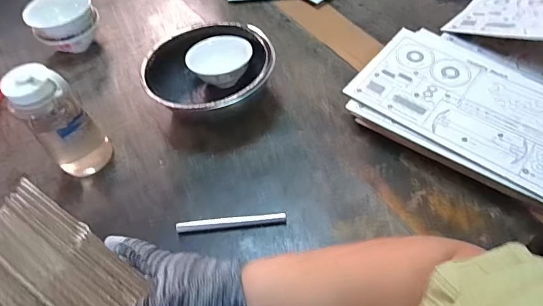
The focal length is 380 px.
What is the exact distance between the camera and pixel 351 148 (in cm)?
69.1

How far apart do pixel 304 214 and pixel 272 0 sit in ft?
1.942

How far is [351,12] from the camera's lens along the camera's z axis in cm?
92.8

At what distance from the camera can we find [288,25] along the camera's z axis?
2.948 ft

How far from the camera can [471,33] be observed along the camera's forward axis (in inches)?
31.91

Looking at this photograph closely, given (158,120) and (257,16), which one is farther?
(257,16)

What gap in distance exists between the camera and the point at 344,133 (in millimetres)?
711

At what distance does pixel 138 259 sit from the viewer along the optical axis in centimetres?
36.0

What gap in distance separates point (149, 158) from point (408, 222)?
475 millimetres

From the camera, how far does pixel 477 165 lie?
582 millimetres

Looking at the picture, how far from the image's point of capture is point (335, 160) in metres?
0.679

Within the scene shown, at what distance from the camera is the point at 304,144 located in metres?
0.705

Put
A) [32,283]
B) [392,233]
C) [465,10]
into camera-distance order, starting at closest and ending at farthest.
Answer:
[32,283], [392,233], [465,10]

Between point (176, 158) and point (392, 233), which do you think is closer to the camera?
point (392, 233)

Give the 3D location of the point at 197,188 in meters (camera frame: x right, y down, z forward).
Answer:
(-0.129, 0.062, 0.673)

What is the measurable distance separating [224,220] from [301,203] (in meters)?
0.131

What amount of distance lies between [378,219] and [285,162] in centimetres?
18.9

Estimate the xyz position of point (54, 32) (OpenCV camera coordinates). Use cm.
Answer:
(-46.4, -25.8, 83.4)

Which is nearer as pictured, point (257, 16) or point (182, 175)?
point (182, 175)

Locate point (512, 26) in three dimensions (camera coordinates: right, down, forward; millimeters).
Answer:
(518, -272, 784)

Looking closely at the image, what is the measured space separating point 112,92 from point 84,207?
0.280 m

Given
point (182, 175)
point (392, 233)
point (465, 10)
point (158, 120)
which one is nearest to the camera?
point (392, 233)

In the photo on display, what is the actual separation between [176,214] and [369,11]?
2.213 feet
